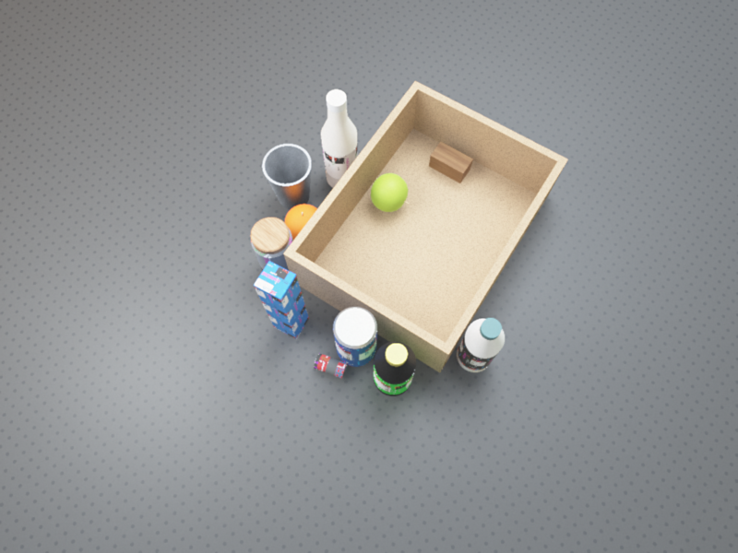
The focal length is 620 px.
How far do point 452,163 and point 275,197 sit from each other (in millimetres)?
332

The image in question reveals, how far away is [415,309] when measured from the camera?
1.058 metres

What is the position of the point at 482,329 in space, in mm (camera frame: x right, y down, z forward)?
(162, 76, 884)

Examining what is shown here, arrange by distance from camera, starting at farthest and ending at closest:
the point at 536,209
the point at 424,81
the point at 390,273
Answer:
the point at 424,81, the point at 390,273, the point at 536,209

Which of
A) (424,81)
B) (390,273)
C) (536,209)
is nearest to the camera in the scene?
(536,209)

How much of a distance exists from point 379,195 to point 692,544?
0.732 meters

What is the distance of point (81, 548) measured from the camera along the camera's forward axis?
3.021 ft

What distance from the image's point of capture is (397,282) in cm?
107.7

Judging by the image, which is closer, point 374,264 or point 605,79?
point 374,264

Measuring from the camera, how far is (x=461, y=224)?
1119 millimetres

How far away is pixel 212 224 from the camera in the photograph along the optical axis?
1122 millimetres

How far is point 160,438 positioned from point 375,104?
0.732m

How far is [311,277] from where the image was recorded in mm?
992

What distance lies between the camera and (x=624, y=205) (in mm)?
1136

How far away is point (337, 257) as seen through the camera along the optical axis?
1.094m

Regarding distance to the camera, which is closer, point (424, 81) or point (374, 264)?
point (374, 264)

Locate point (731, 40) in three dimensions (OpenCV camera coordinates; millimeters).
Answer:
(754, -493, 1281)

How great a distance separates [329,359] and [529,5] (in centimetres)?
88.0

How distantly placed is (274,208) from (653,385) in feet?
2.368

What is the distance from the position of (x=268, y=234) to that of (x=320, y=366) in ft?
0.751

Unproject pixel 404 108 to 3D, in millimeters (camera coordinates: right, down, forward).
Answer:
(62, -295, 1078)

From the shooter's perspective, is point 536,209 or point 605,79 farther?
point 605,79

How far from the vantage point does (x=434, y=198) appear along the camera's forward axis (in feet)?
3.735
